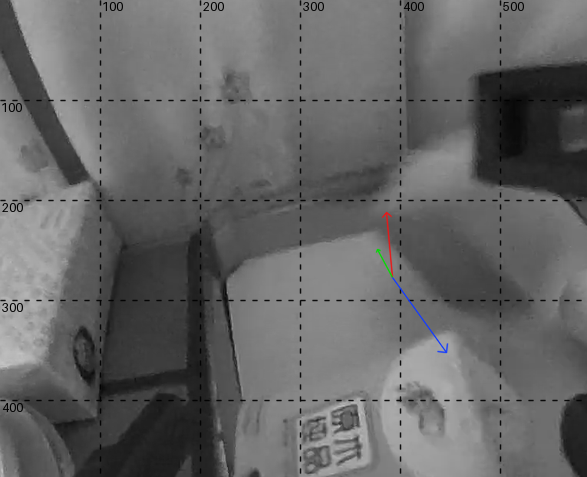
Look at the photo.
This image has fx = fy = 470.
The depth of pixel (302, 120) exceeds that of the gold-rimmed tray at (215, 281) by 4.8 cm.
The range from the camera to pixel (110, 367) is 23.5 cm.
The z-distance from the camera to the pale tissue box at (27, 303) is 20.1 cm.
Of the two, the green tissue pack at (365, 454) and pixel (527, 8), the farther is pixel (527, 8).
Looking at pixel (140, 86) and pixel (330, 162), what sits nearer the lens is pixel (140, 86).
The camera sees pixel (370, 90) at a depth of 24.6 cm.
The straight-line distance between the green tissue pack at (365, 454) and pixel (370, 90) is 19.4 cm.
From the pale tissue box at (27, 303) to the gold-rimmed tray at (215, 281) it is 9.7 cm.
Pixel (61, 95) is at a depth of 22.9 cm.
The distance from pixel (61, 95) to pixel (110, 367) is 14.9 cm.
